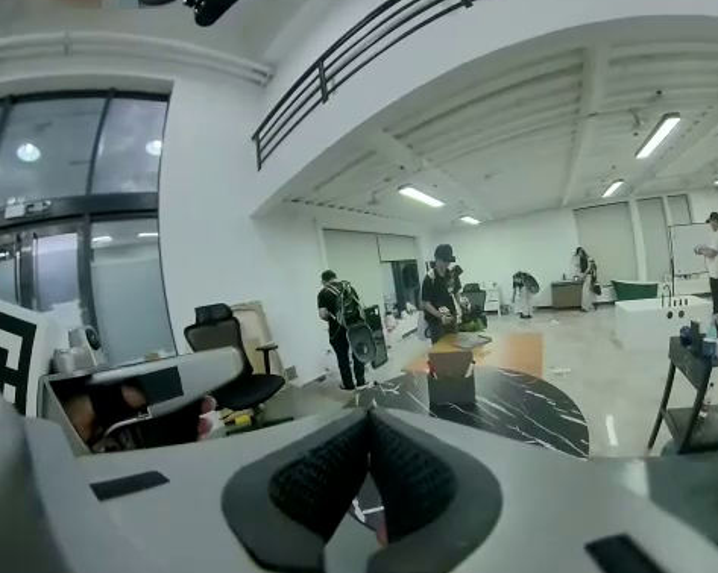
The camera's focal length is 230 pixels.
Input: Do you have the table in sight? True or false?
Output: true
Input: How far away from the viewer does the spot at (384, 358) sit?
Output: 435 cm
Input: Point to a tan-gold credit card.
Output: can't see any tan-gold credit card
